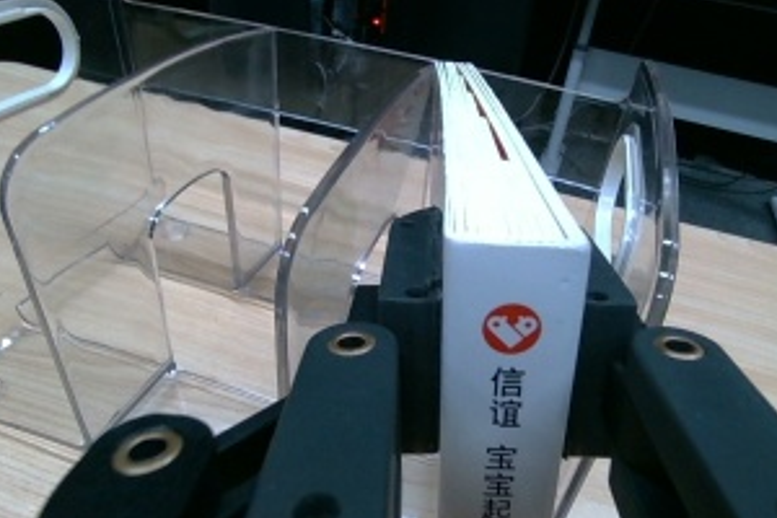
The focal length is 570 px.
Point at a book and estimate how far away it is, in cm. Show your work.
Location: (511, 242)
Opposite edges: (441, 306), (584, 306)
Apparent size = 584 − 441 = 143 px
Actual size ≈ 1.8 cm
Distance from the camera = focal length × actual size / apparent size = 570 × 1.8 / 143 = 7.2 cm
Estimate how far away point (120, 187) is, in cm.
18.2
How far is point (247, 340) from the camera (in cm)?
26.4
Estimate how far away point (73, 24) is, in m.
0.238
